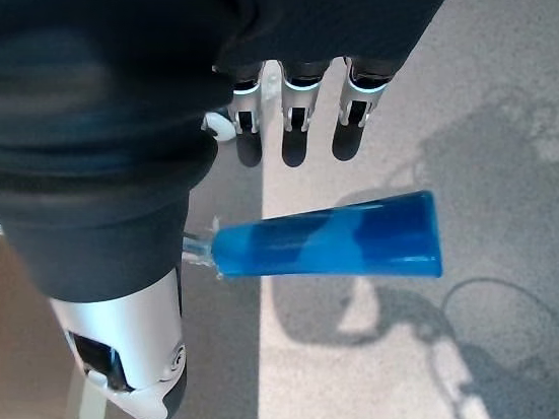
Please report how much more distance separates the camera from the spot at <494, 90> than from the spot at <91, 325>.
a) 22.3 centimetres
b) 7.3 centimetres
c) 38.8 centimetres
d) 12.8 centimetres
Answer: c
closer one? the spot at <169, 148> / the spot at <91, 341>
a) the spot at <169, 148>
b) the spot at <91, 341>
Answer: a
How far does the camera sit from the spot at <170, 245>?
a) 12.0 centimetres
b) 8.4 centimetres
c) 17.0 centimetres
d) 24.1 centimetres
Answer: b
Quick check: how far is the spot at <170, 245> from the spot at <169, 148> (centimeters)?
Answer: 2.9 centimetres
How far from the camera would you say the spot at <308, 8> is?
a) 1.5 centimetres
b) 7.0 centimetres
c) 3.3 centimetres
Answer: b
